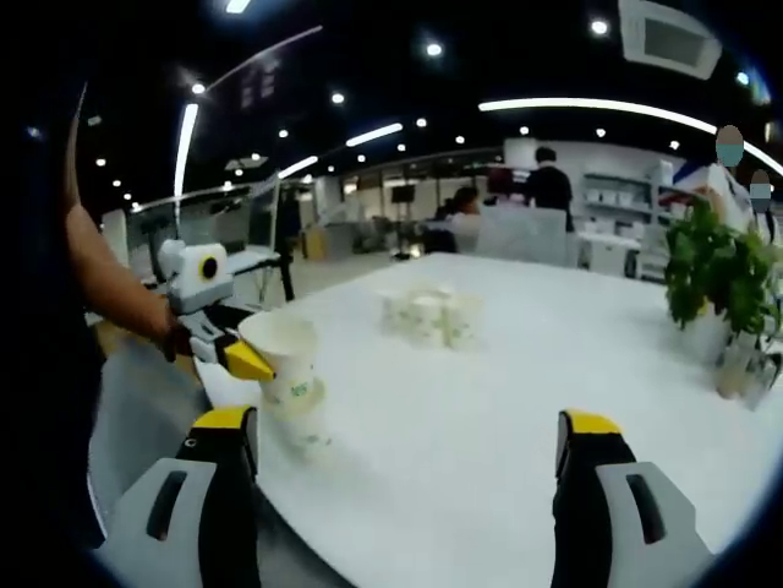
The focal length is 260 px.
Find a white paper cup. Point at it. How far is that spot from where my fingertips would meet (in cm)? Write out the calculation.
Where the fingertips would meet: at (424, 402), depth ~ 12.8 cm
White paper cup: at (463, 309), depth ~ 42.0 cm
Forward = object depth - fingertip depth = 42.0 - 12.8 = 29.2 cm
Right of the fingertips ~ 8.8 cm
Down from the fingertips ~ -3.6 cm
Total distance = sqrt(forward**2 + right**2 + down**2) = sqrt(29.2**2 + 8.8**2 + (-3.6)**2) = 30.7 cm
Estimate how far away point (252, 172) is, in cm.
488.7
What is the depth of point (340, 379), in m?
0.385
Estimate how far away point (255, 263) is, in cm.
63.2
